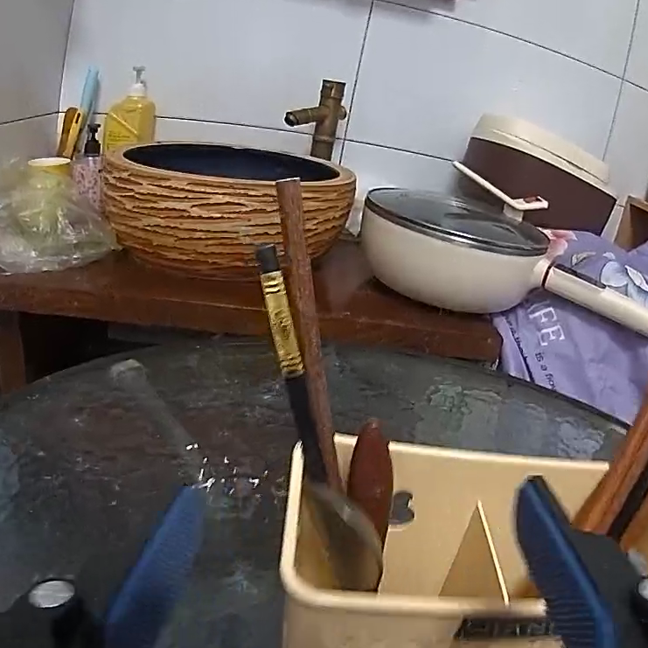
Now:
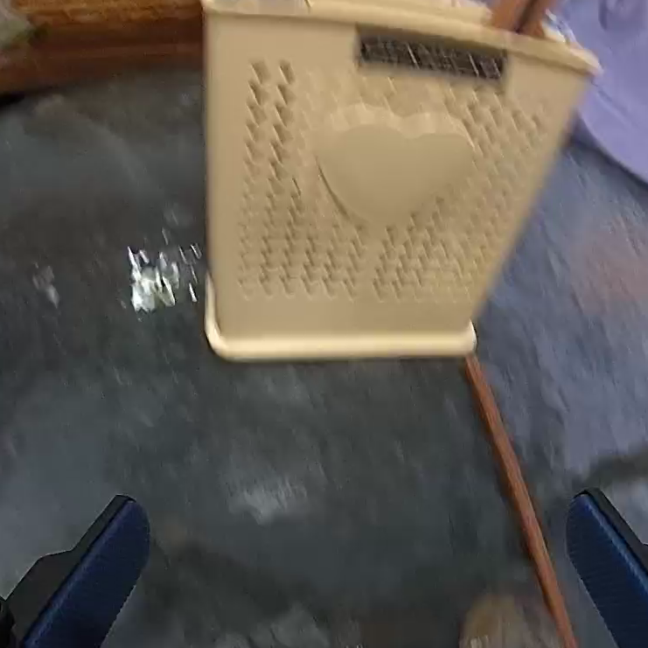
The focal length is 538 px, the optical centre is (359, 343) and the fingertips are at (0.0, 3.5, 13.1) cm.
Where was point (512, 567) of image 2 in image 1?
out of view
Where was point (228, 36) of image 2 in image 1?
[312, 620]
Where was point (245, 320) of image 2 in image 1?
out of view
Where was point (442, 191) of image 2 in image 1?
out of view
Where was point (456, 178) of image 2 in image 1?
out of view
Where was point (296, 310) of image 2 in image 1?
out of view
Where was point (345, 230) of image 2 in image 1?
out of view
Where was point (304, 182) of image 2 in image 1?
out of view
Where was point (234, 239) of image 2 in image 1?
out of view
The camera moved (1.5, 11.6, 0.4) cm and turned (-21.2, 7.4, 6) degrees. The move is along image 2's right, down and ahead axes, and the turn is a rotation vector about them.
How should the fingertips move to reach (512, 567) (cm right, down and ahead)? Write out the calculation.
In image 1: out of view, so can't triangulate
Depth ~ 19.5 cm
Right of the camera ~ 6.1 cm
Down from the camera ~ 8.9 cm
From the fingertips = (right, down, depth) - fingertips = (6.1, 8.9, 19.5) - (0.0, 3.5, 13.1) = (6.1, 5.4, 6.4) cm
Between the fingers? no
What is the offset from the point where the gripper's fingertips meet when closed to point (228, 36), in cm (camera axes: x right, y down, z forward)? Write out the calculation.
In image 1: (312, 620)
Lens distortion: too large to triangulate
Depth ~ 14.0 cm
Right of the camera ~ -4.0 cm
Down from the camera ~ -9.3 cm
From the fingertips = (right, down, depth) - fingertips = (-4.0, -9.3, 14.0) - (0.0, 3.5, 13.1) = (-4.0, -12.8, 0.9) cm
Between the fingers? no
